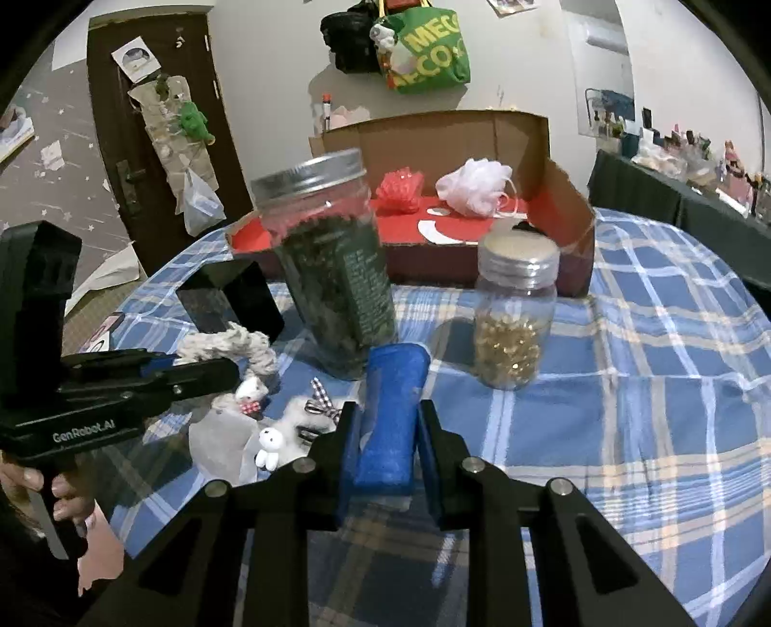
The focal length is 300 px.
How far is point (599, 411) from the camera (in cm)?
12.7
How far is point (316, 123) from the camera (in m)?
1.114
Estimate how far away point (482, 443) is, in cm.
13.5
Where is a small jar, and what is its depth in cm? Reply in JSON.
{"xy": [317, 214], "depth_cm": 11.8}
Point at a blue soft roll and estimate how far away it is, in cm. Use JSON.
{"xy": [397, 369], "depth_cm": 12.8}
